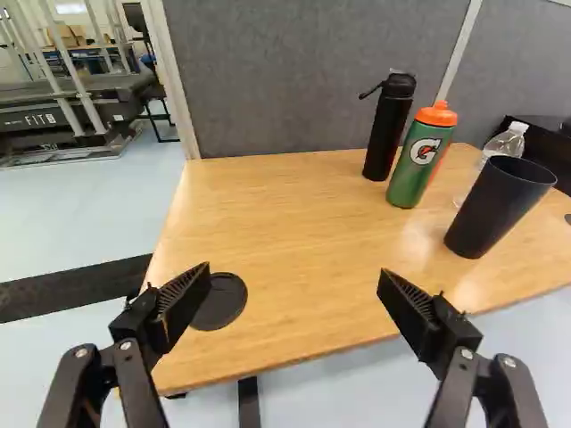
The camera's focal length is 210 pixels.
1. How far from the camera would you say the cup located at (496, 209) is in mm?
about 321 mm
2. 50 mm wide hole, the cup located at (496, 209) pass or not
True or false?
false
